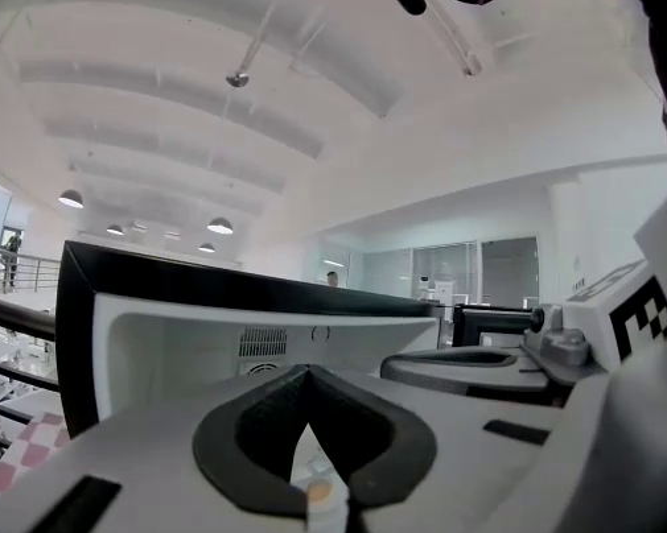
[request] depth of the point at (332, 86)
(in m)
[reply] 2.10
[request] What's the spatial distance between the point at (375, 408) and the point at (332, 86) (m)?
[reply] 3.15
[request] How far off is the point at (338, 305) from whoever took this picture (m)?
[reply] 0.15
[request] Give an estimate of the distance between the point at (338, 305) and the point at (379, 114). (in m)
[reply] 3.36
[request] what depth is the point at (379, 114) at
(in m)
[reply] 2.52
